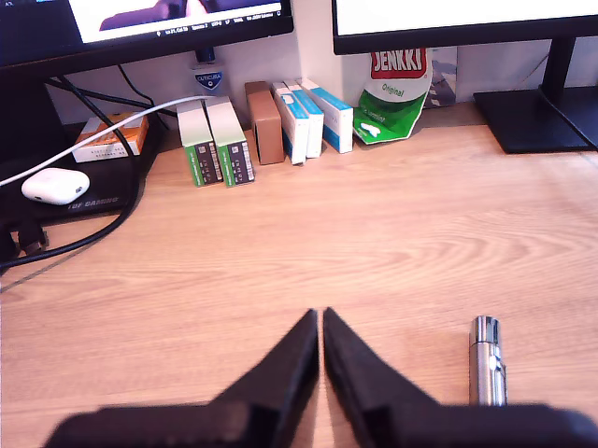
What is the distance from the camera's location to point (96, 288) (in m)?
0.34

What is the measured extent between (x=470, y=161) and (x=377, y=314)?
24.5 cm

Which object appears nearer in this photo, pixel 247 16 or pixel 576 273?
pixel 576 273

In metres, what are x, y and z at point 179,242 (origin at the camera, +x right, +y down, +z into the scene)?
(-0.118, 0.009, 0.385)

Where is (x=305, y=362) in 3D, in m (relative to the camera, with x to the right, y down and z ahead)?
(-0.001, 0.030, 0.098)

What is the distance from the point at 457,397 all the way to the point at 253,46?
48.3 cm

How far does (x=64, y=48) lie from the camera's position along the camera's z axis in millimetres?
406

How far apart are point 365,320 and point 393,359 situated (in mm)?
36

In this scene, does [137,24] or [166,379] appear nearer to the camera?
[166,379]

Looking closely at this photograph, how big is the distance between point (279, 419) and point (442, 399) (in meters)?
0.19

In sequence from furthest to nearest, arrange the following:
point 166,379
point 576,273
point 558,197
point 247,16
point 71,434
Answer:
point 247,16 → point 558,197 → point 576,273 → point 166,379 → point 71,434

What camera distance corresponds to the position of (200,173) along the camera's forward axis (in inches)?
17.99

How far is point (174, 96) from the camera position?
0.58 metres

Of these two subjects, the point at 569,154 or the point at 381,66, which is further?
the point at 381,66

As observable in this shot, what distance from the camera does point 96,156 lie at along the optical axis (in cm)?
49.8

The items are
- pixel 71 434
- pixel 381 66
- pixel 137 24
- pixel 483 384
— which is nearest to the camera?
pixel 71 434

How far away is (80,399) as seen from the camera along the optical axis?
26.0 cm

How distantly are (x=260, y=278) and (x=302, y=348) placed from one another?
0.767 feet

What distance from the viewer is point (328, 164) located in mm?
483

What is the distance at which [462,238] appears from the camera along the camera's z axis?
1.151 feet

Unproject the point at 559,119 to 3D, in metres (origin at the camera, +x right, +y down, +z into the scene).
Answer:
(0.295, -0.135, 0.503)

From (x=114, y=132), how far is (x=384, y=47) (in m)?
0.31

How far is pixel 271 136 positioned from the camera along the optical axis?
1.574ft
